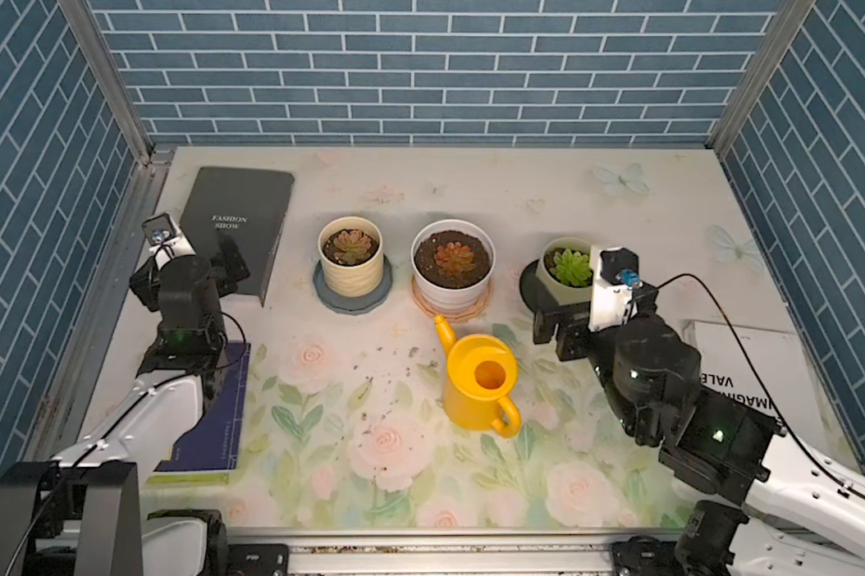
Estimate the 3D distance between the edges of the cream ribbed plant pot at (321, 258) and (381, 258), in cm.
9.8
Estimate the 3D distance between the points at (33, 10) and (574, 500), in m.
1.06
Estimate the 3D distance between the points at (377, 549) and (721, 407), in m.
0.47
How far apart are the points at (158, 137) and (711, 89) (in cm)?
111.1
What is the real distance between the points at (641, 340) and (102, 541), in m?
0.46
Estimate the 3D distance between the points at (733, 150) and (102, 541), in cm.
125.2
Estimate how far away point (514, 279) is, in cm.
103.2
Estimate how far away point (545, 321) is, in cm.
66.0
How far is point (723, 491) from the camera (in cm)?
54.3
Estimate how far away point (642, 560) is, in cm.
75.7
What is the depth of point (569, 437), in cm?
86.0
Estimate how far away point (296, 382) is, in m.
0.92
